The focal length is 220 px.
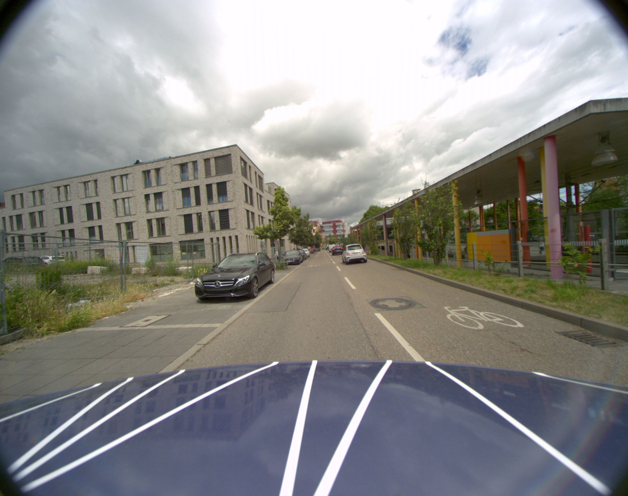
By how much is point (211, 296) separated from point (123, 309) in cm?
280

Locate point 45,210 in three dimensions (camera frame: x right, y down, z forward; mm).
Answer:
(-41782, -6226, 34194)

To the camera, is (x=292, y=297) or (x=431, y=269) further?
(x=431, y=269)

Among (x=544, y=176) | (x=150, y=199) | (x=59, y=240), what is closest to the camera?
(x=544, y=176)

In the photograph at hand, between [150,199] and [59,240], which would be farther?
[59,240]

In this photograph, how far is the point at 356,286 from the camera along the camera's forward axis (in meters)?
8.79

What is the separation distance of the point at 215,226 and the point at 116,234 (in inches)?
619

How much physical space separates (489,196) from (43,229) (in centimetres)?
6038

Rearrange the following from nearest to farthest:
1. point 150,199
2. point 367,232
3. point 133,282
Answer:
point 133,282 → point 367,232 → point 150,199

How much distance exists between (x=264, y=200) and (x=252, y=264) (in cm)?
2955

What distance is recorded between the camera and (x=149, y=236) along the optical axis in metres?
30.1

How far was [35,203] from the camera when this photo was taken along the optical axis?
1373 inches

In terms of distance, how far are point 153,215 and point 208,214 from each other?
8496 millimetres

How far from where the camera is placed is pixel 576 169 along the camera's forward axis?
40.2ft

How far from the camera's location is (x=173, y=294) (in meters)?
8.95

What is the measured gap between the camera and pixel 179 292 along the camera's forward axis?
9228mm

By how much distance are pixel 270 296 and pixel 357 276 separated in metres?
5.19

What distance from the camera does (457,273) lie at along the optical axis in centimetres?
920

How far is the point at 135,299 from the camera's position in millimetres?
7310

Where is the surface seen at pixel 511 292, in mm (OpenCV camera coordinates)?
(5064, 1096, 5696)

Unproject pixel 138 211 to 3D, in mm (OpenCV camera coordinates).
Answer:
(-24166, -5285, 30153)

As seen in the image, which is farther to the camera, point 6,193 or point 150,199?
point 6,193

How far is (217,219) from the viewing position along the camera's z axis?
27.4 metres
